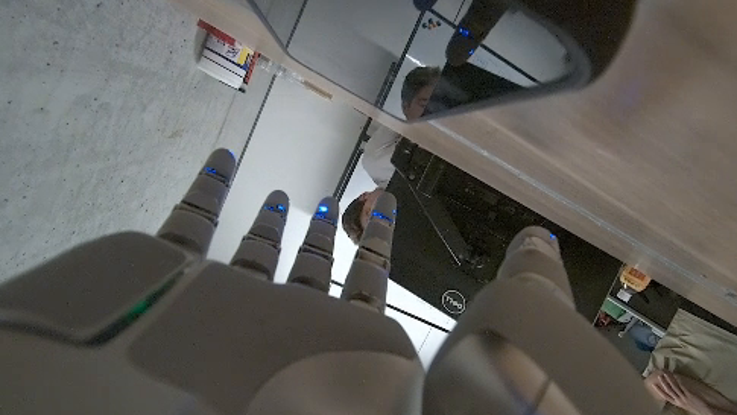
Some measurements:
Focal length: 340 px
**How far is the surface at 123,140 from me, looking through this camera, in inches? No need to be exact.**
26 in, roughly.

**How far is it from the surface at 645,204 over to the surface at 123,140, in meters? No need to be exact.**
Estimated: 0.79 m.

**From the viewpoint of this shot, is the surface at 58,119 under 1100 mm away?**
yes

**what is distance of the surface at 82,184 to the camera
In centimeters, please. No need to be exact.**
59 cm.

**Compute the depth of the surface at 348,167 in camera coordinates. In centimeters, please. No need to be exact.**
I'd say 197 cm.

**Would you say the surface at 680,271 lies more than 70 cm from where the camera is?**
no

